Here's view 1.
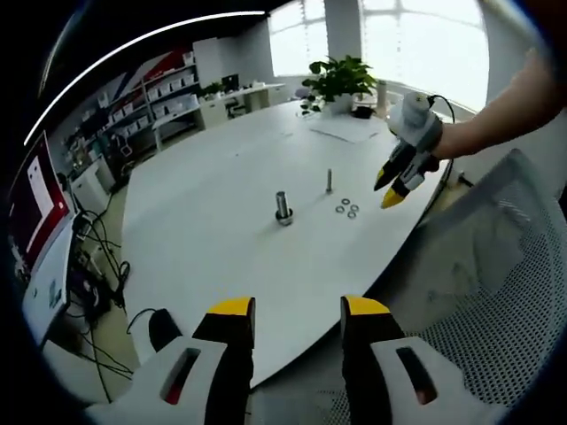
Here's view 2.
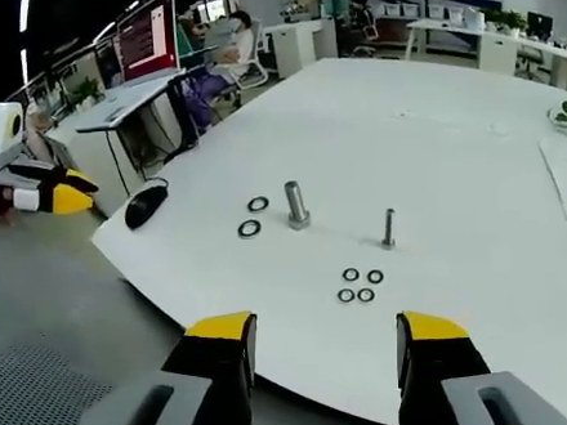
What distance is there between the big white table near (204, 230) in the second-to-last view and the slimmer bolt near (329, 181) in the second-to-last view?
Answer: 30cm
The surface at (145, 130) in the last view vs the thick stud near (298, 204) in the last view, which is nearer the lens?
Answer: the thick stud near (298, 204) in the last view
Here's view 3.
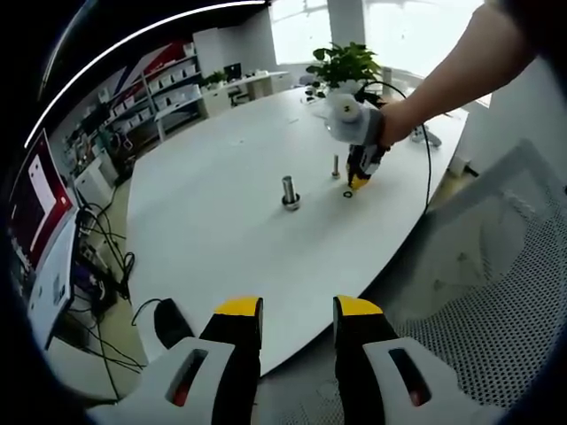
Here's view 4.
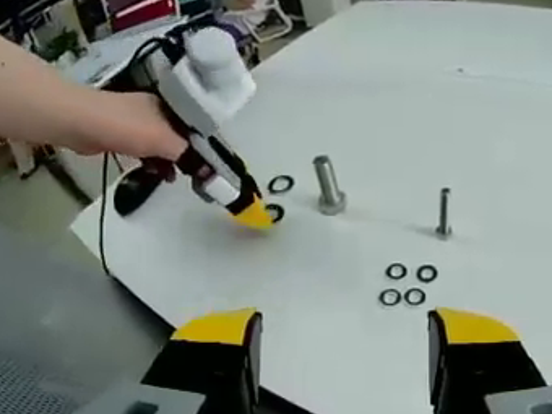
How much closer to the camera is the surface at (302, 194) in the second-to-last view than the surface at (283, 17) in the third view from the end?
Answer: 386cm
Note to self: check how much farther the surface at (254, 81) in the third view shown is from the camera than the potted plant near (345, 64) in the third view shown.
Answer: 222cm
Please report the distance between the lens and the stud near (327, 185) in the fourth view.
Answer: 36cm
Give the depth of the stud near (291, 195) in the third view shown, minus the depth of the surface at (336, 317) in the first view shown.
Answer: 11cm
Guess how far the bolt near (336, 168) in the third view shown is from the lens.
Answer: 40cm
